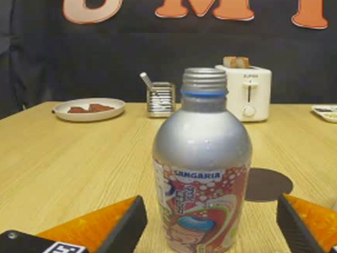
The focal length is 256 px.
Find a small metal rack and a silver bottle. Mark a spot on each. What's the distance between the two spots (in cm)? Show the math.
Small metal rack: pixel (160, 99), depth ~ 64.9 cm
Silver bottle: pixel (201, 171), depth ~ 15.5 cm
Offset across the image ~ 13.7 cm
Depth offset = 64.9 - 15.5 = 49.4 cm
Total distance = sqrt(offset across the image**2 + depth offset**2) = sqrt(13.7**2 + 49.4**2) = 51.3 cm
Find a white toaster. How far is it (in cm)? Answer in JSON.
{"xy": [245, 91], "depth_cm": 61.9}
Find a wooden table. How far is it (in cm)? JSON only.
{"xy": [26, 171], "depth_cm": 31.1}
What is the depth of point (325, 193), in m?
0.29
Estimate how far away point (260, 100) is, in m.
0.63
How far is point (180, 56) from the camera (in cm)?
88.9
